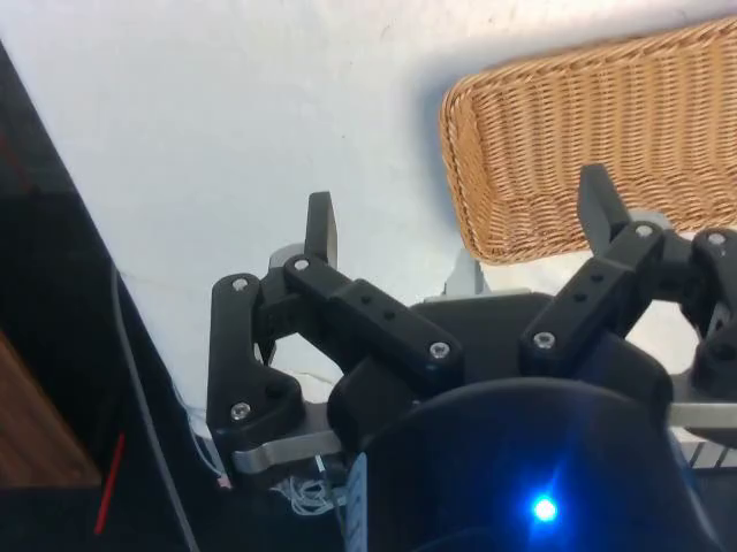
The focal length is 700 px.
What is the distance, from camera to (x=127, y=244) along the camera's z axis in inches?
28.31

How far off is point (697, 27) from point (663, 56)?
5.9 centimetres

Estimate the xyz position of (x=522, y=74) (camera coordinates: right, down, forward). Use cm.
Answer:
(11.0, -15.6, 51.2)

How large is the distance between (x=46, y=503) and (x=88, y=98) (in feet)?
2.690

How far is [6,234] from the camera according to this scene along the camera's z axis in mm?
1630

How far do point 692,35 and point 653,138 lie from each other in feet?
0.409

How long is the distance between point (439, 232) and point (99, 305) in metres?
1.015

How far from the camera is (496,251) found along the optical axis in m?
0.639

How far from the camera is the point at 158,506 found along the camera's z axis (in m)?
1.176

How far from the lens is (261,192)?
668 millimetres

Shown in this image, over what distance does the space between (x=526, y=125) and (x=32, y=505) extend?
101.5 cm

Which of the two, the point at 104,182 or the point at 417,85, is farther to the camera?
the point at 104,182

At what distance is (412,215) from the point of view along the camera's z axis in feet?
2.263

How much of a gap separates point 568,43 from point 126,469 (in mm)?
999

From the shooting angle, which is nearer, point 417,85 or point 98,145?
point 417,85

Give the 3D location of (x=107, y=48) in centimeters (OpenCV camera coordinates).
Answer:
(-20.9, -19.1, 56.2)

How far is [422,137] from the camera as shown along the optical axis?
623 mm

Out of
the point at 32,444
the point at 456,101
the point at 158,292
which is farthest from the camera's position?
the point at 32,444

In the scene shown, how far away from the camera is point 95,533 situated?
3.746ft

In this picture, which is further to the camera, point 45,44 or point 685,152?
point 685,152

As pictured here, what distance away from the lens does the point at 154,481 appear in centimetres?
119.4

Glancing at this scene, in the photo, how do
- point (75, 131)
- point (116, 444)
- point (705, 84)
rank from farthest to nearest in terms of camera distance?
1. point (116, 444)
2. point (75, 131)
3. point (705, 84)

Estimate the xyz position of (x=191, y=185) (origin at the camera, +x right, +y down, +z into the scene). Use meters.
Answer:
(-0.169, -0.097, 0.662)
